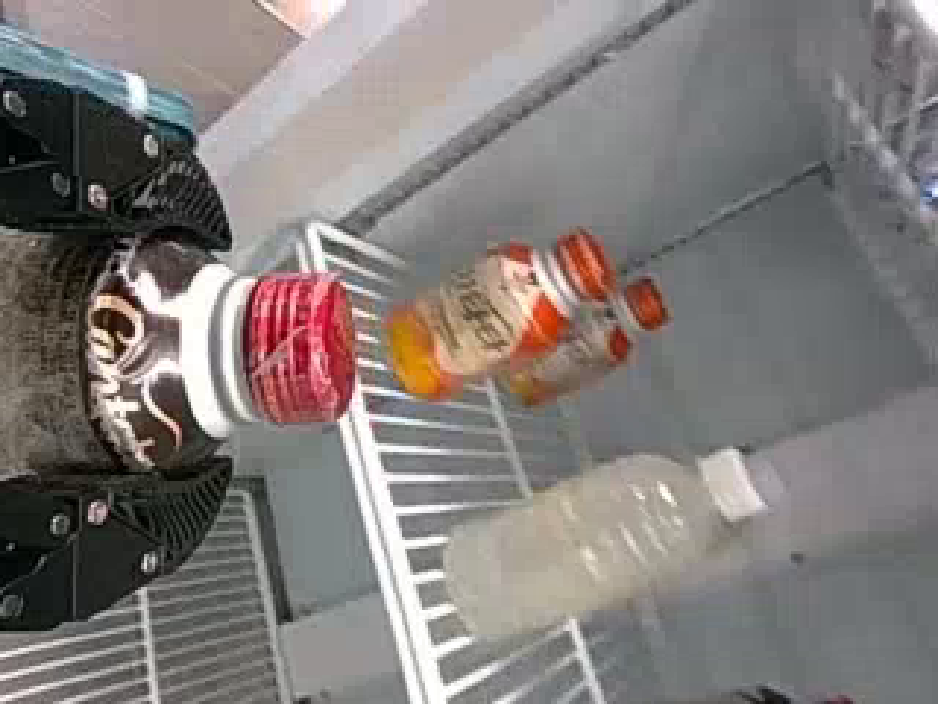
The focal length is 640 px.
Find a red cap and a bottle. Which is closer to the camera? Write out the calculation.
Red cap: pixel (300, 327), depth ~ 15.5 cm
Bottle: pixel (490, 318), depth ~ 33.7 cm
Comparison: 15.5 < 33.7
Answer: red cap
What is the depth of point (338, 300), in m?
0.17
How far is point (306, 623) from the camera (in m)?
0.75
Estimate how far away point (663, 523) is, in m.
0.28
